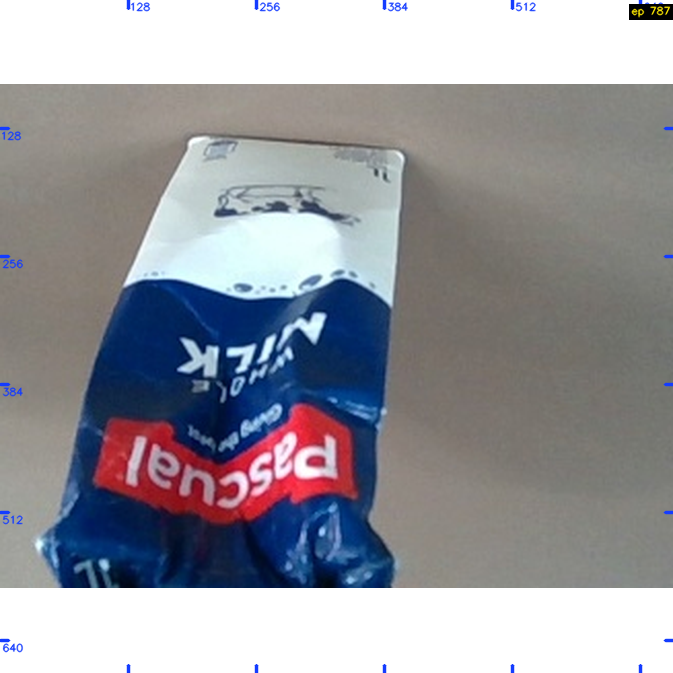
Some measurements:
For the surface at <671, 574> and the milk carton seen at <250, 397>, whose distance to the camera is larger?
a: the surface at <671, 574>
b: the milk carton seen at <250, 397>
a
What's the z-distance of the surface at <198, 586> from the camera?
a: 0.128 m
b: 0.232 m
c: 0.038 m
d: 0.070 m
a
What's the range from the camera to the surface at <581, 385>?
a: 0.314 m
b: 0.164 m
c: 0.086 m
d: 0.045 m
a
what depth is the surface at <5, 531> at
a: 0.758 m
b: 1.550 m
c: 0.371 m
c
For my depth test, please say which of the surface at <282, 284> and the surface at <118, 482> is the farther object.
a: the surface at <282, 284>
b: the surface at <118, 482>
a
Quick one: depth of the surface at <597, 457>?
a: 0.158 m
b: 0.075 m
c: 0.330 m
c
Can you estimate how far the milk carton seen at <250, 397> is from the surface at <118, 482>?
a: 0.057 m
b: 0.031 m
b
